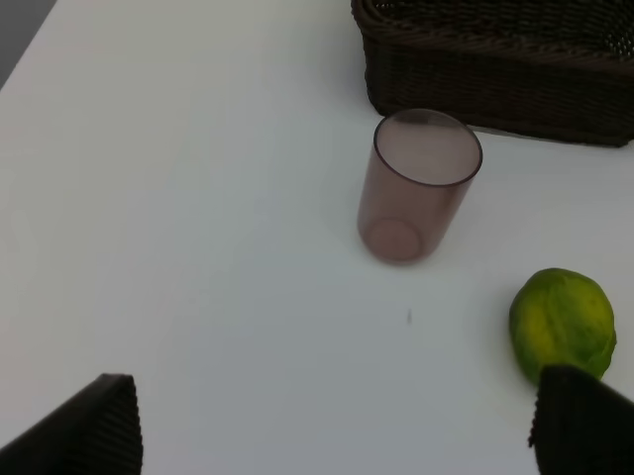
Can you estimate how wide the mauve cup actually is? approx. 6.4 centimeters
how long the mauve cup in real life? approx. 10.9 centimeters
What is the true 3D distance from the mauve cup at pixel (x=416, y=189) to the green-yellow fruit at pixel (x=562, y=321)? approx. 11.7 centimeters
